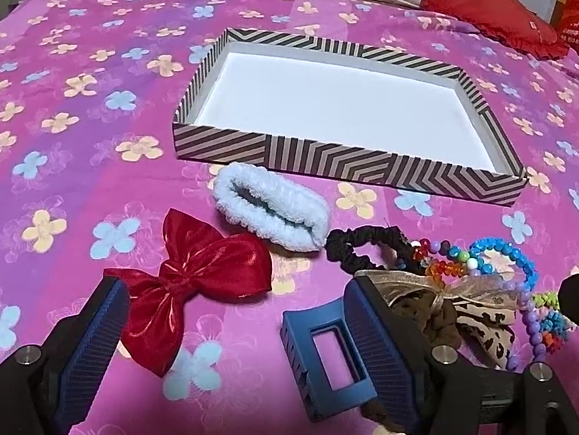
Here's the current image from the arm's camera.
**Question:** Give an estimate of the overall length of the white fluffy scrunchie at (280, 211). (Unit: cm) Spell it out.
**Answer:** Eight centimetres

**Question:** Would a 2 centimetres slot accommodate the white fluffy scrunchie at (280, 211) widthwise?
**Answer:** No

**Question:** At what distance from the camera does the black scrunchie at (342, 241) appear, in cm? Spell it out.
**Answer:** Twenty-four centimetres

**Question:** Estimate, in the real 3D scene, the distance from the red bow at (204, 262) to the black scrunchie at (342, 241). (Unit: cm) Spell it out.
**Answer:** Ten centimetres

